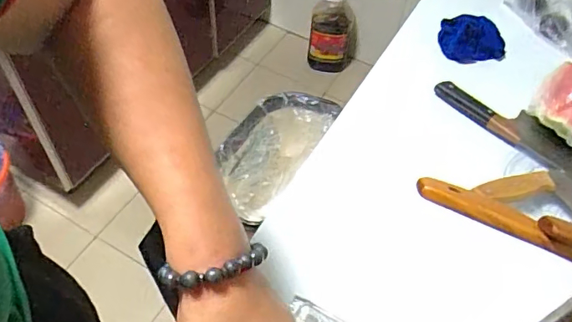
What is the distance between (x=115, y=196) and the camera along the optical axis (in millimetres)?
1545

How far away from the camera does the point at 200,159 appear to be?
29.6cm

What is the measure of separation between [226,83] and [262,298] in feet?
5.673

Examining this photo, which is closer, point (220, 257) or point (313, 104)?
point (220, 257)

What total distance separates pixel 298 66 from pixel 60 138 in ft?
3.100

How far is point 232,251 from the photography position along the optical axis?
11.23 inches

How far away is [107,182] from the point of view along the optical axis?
155.1 centimetres

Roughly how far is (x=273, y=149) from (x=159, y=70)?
52.7cm

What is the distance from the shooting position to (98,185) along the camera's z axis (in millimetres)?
1553

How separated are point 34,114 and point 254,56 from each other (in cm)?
92.7

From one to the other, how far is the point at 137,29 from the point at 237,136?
1.455ft

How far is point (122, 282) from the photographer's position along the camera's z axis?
4.703ft

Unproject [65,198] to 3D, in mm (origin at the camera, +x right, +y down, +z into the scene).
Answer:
(-706, 120, 1544)

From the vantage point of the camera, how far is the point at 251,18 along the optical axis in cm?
208.7

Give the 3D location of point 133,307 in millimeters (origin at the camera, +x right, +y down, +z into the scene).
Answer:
(-444, 423, 1409)

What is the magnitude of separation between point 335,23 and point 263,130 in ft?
3.593

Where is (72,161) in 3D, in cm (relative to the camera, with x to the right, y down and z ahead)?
(-59.7, 0.2, 134.5)

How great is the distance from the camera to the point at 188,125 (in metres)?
0.301

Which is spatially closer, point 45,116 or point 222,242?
point 222,242

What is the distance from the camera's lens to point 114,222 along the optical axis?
1.508 m

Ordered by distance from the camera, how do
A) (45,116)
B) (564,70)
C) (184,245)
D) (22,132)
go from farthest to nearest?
(22,132), (45,116), (564,70), (184,245)

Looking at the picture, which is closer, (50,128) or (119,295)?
(50,128)

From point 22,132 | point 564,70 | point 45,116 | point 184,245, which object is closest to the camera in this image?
point 184,245
